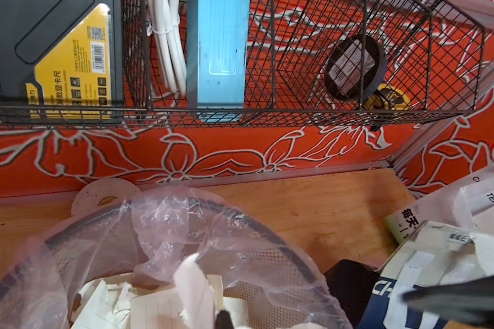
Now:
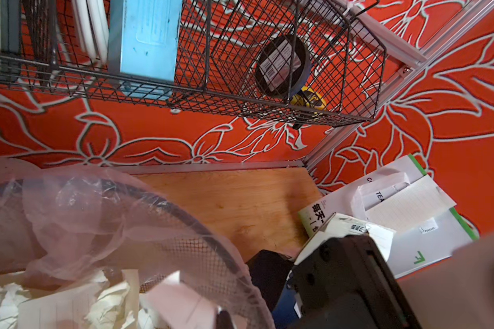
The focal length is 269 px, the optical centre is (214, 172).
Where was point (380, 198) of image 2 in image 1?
[493, 201]
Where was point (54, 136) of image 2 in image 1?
[144, 157]
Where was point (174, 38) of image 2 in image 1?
[241, 65]
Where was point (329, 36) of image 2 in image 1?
[409, 25]
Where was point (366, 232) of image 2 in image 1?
[470, 242]
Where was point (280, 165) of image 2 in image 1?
[360, 167]
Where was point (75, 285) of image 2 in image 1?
[170, 286]
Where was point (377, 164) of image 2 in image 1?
[488, 159]
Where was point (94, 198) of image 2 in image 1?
[183, 213]
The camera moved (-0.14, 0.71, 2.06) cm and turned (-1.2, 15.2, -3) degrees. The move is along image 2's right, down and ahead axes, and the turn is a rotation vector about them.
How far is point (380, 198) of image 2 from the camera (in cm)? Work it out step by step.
Match in image 1: (493, 201)
Lens distortion: small
With the camera's turn undone = (493, 201) rotated by (1.2, -15.2, 3) degrees = (373, 200)
Parallax in x = 373 - 380 = -7 px, too small to triangulate
Depth by eye ≈ 57.5 cm
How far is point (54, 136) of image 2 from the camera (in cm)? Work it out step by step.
Match in image 1: (144, 157)
Lens distortion: small
With the camera's turn undone = (144, 157) rotated by (1.2, -15.2, 3) degrees = (61, 143)
Parallax in x = 61 - 54 = 7 px, too small to triangulate
Depth by eye ≈ 42.7 cm
